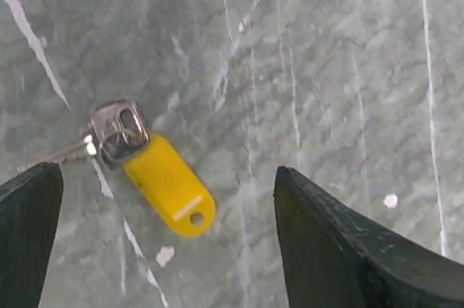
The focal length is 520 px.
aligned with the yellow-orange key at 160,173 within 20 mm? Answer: No
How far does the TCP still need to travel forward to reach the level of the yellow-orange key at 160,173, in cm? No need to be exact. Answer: Around 4 cm
